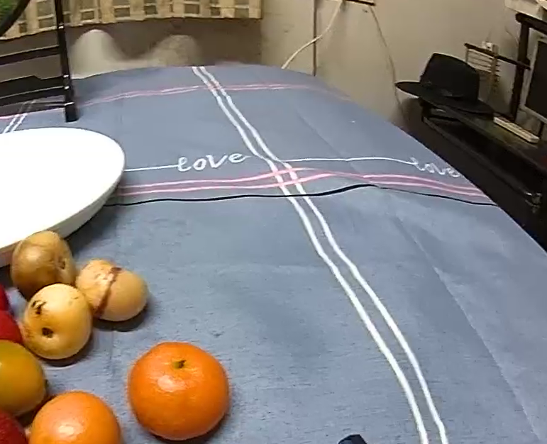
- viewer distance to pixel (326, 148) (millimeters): 477
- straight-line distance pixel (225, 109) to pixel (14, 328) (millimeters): 440
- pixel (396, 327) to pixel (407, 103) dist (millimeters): 1413
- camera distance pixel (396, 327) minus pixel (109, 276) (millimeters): 34
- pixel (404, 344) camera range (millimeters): 237
